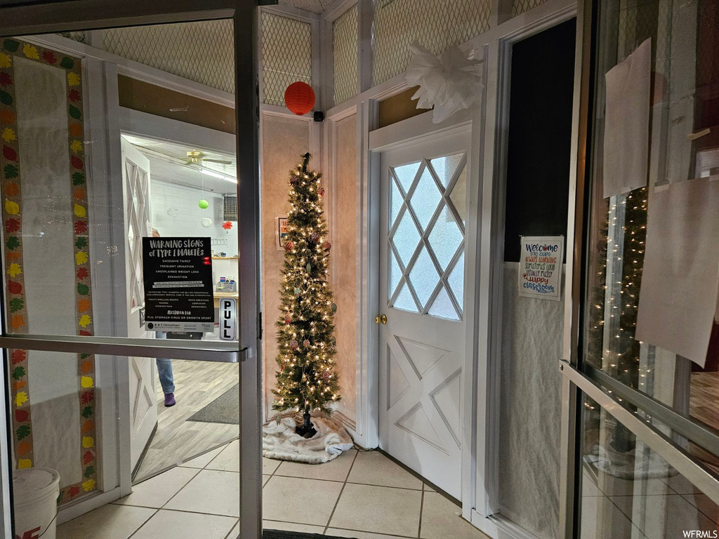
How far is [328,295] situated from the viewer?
10.1 ft

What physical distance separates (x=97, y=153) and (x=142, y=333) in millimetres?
668

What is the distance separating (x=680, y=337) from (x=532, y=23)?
1604mm

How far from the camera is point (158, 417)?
154 centimetres

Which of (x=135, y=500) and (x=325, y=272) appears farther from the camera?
(x=325, y=272)

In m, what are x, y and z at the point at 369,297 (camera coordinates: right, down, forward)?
(0.07, 0.20, 2.94)

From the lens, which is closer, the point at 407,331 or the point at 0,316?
the point at 0,316

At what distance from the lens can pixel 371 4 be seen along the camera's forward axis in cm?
286

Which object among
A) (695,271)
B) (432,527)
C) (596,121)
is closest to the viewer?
(695,271)

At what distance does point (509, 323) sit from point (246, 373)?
50.9 inches

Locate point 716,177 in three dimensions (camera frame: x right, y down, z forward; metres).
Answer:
(0.59, -0.15, 0.67)

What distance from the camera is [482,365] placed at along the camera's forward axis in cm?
209

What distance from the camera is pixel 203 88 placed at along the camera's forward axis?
4.68 feet

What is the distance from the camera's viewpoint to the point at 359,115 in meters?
2.92

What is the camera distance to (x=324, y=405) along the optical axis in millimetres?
3111

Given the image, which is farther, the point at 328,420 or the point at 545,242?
the point at 328,420

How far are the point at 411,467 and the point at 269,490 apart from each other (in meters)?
0.92

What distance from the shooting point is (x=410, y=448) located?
107 inches

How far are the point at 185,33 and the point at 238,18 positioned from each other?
0.77ft

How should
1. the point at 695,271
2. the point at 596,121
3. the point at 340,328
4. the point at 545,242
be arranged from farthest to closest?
the point at 340,328 > the point at 545,242 > the point at 596,121 > the point at 695,271

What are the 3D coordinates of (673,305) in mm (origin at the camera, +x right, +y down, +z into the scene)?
(606, 70, 790)

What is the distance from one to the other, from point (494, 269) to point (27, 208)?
2.00 metres

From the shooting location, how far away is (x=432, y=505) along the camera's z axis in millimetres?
2326
